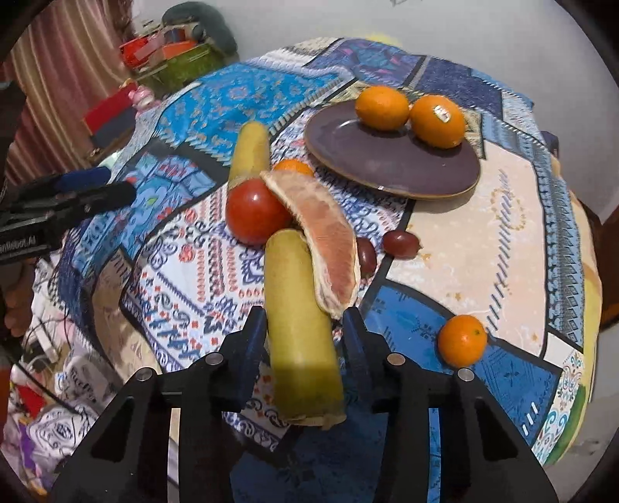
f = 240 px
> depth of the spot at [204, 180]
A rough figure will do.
Around 22 cm
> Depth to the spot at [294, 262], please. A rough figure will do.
Around 11 cm
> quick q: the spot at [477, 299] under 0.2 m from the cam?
Yes
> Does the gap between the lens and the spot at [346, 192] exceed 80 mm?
Yes
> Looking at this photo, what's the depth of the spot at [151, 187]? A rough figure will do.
Around 22 cm
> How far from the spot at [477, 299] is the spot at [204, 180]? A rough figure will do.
Around 26 cm
